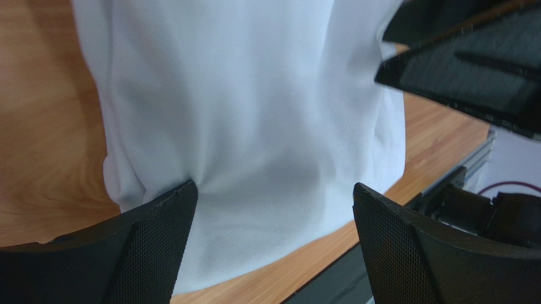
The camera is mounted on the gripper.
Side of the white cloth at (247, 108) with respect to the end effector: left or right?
Left, as far as I can tell.
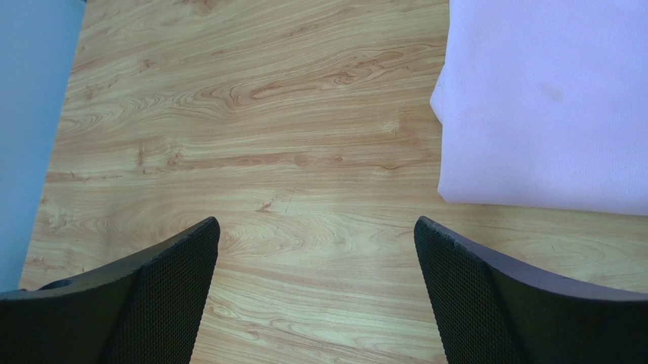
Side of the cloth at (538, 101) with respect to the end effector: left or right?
Right, as far as I can tell.
